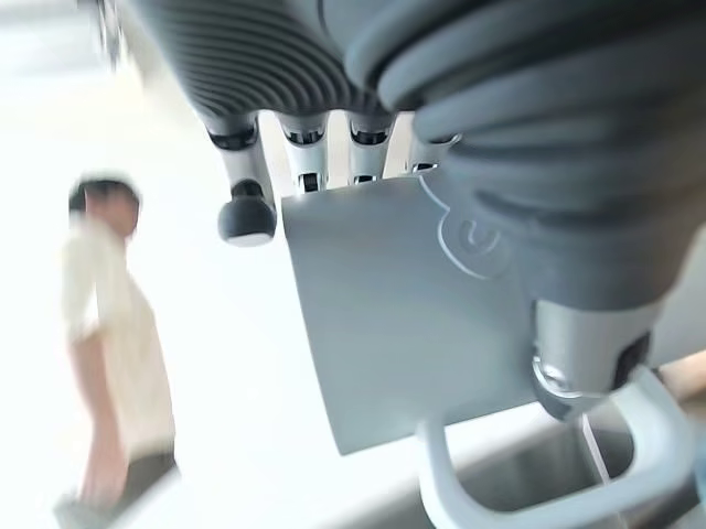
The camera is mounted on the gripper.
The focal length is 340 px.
Roughly how far is the surface at (196,99) from the surface at (310,100) in the actual scene? -> Close to 29mm.
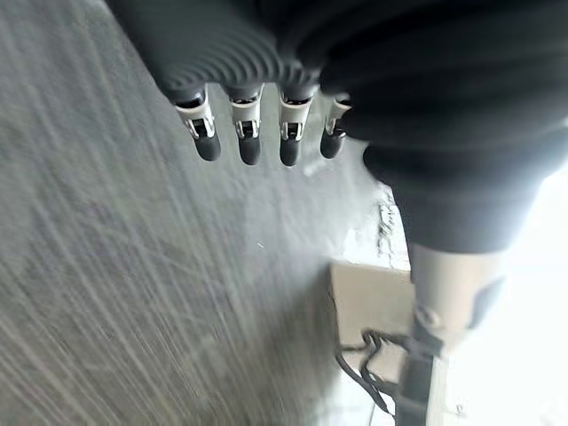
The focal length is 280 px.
Roughly how far is the surface at (14,212) from the surface at (229,67) in the actual scene? -> Close to 661mm.
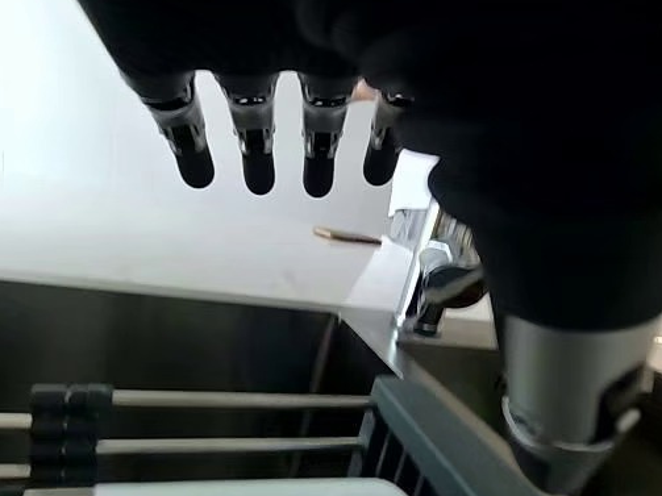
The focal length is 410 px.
Roughly how far is the surface at (362,329) from the surface at (512,419) in the actual scene? -> Close to 252mm.
